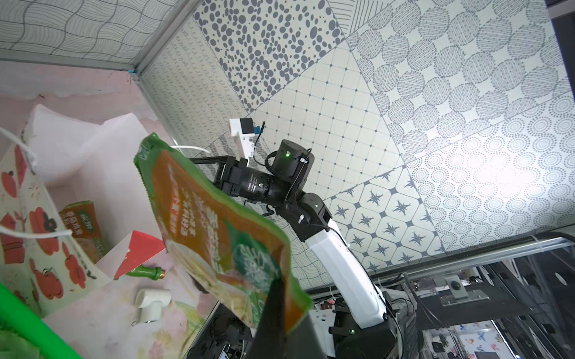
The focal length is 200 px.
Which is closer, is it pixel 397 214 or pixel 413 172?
pixel 413 172

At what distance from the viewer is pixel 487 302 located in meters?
0.543

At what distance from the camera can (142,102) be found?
0.640 meters

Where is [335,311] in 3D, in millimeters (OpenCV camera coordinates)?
(104, 265, 447)

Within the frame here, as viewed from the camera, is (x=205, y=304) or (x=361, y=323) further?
(x=205, y=304)

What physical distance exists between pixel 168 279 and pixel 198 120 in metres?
0.482

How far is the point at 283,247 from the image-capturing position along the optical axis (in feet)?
0.277

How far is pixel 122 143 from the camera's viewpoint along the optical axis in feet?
1.073

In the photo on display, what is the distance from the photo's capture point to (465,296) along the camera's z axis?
23.56 inches

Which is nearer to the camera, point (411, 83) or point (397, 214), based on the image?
point (411, 83)

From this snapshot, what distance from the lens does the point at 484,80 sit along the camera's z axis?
0.463 metres

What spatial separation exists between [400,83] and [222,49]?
0.515m

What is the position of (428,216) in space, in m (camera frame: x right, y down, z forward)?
(0.413, 0.100, 0.611)

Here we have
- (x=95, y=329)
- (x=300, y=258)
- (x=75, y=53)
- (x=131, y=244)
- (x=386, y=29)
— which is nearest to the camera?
(x=131, y=244)

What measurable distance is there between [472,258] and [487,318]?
15.2 centimetres

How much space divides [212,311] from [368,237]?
0.517 meters

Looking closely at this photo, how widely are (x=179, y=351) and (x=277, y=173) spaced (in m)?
0.448

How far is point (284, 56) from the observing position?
570mm

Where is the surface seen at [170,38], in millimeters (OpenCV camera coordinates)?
(-377, -426, 643)

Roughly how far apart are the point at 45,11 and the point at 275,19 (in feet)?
1.627

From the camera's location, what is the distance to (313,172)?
26.04 inches

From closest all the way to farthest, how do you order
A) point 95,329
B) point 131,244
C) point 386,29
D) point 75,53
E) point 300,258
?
point 131,244 < point 95,329 < point 386,29 < point 75,53 < point 300,258

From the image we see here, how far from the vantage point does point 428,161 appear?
0.556m
